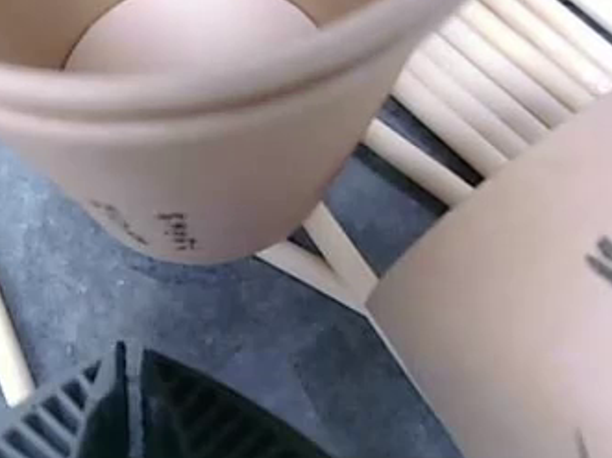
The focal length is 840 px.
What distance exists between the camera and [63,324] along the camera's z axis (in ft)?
0.54

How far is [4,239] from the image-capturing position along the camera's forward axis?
0.17m

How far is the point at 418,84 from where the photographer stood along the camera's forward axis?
0.17 m

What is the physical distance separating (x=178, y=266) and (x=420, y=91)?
6.0 centimetres

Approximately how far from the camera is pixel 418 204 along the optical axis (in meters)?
0.17

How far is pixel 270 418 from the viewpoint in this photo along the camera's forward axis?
11.1 centimetres

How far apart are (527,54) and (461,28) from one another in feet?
0.05

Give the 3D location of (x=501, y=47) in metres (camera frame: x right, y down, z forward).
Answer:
(0.039, -0.037, 0.179)

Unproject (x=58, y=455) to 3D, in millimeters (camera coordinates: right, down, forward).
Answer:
(-30, 28, 99)

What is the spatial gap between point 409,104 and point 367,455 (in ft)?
0.23

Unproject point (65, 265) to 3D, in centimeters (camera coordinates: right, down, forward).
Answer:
(-4.9, 0.7, 16.6)

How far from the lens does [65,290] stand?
6.48 inches

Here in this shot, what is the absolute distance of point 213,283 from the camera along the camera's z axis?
6.60 inches

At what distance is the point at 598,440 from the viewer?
10.5 centimetres

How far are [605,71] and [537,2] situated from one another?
0.064 ft

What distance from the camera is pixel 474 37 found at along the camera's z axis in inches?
7.05
